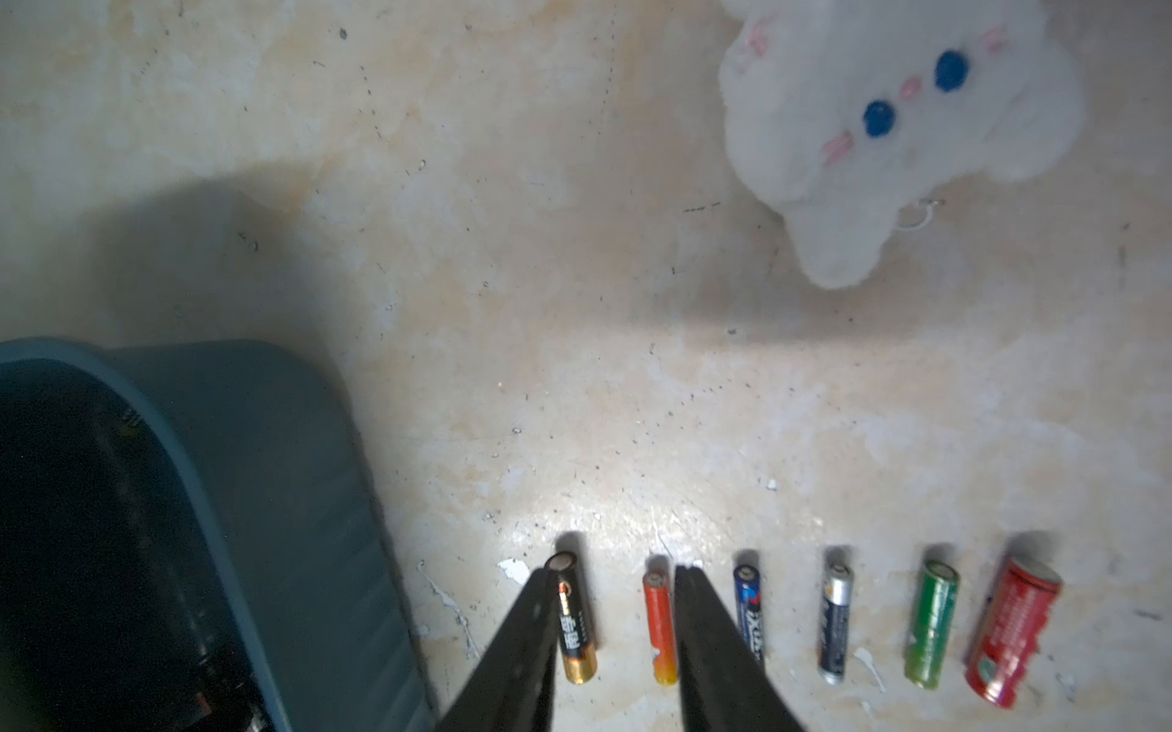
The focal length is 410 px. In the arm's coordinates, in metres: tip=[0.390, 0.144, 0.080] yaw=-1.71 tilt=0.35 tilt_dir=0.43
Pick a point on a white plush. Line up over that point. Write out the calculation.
White plush: at (888, 120)
Where the gripper would land: (643, 469)
Offset right in the picture ≈ 0.056 m
Offset up in the picture ≈ 0.101 m
Picture right, in the arm's axes = (cos(yaw), sin(yaw)) = (cos(-1.71), sin(-1.71)) = (-0.139, -0.990)
Picture up, in the arm's axes = (-sin(yaw), cos(yaw)) = (0.990, -0.139)
Move = offset right × picture right + offset up × picture up = 0.056 × (-0.139, -0.990) + 0.101 × (0.990, -0.139) = (0.092, -0.069) m
Goal = tip + move = (0.390, 0.144) + (0.092, -0.069) = (0.482, 0.075) m
Distance to move = √(0.092² + (-0.069)²) = 0.115 m
Lined up already (within 0.02 m)? 0.115 ≥ 0.02, so no
